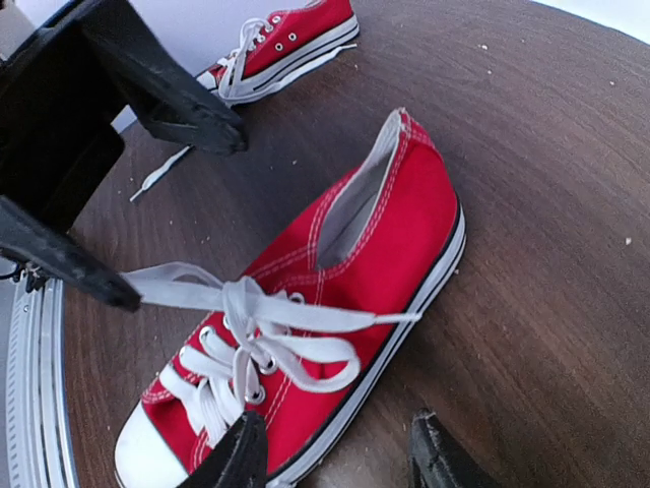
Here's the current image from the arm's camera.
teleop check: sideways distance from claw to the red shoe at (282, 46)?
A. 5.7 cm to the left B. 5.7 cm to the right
A. 5.7 cm to the left
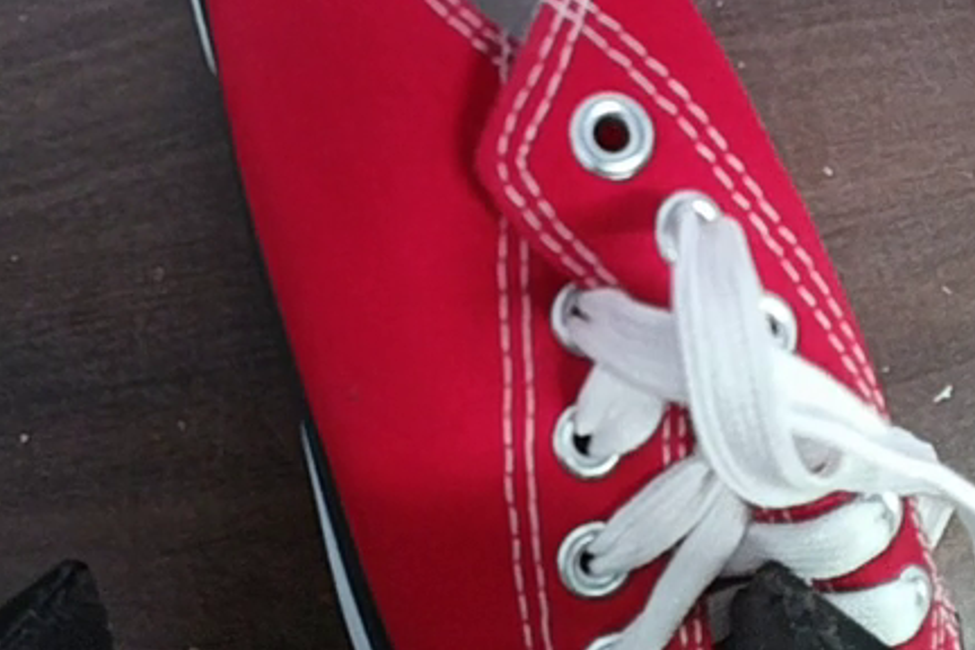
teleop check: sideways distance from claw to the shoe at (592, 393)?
1.9 cm to the right
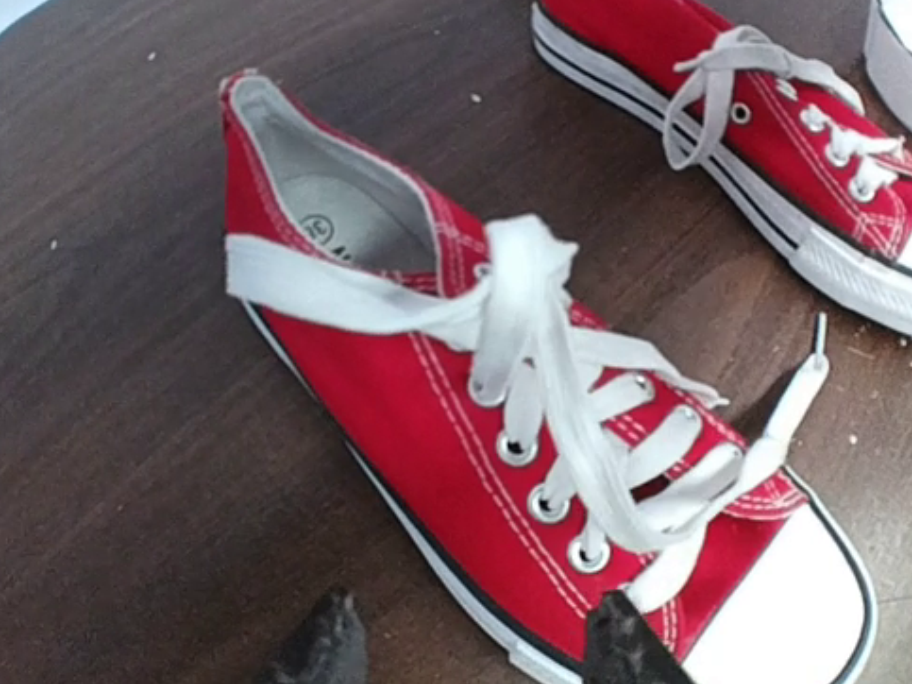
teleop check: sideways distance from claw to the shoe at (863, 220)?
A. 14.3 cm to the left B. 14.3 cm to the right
B. 14.3 cm to the right
